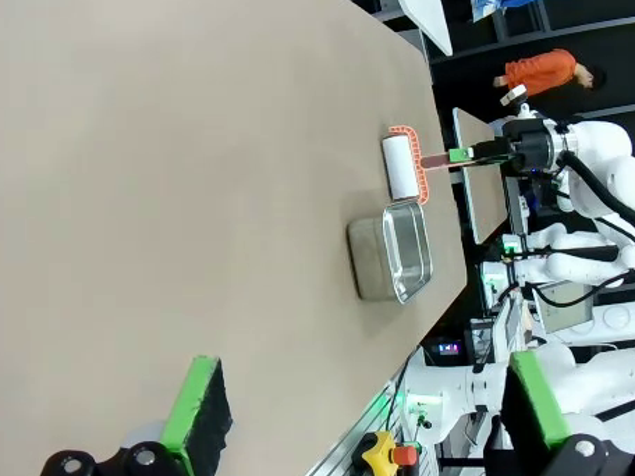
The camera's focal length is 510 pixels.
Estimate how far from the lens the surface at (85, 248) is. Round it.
12 inches from the camera.
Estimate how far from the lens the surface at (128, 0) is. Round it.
14 inches from the camera.
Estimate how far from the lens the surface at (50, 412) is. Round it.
10 inches from the camera.
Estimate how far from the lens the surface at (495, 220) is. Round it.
98 inches from the camera.
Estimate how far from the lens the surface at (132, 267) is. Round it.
13 inches from the camera.
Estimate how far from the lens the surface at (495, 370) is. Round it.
42 inches from the camera.
